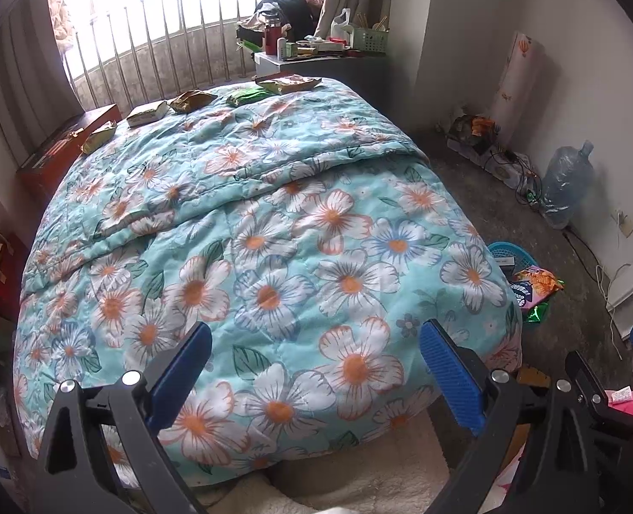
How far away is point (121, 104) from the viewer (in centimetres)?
149.6

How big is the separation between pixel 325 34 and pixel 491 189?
46.61 inches

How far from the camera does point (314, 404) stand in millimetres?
157

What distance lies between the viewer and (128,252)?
0.226 m

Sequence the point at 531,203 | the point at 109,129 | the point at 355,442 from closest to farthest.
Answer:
the point at 355,442
the point at 109,129
the point at 531,203

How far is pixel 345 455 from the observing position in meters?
0.179

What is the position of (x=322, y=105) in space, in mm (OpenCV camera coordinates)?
(9, -241, 369)

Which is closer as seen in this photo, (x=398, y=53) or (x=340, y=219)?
(x=340, y=219)

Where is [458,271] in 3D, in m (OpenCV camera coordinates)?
(0.129, 0.014, 0.214)

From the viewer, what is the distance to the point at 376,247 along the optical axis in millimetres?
231

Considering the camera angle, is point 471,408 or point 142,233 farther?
point 142,233

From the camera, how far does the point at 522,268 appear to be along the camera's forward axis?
0.598 meters

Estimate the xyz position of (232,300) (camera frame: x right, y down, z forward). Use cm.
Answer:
(-6.8, 3.5, 20.2)

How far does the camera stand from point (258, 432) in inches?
5.69

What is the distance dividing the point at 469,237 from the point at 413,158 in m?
0.139

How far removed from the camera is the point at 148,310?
190 millimetres

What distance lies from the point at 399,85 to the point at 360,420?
1.499m

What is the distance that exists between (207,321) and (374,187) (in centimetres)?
21.5

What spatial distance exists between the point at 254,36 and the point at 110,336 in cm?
188.1

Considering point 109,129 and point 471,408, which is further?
point 109,129

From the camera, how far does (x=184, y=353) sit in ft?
0.275

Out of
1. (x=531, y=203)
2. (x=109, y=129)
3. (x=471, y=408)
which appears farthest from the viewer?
(x=531, y=203)

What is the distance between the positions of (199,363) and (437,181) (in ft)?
1.057
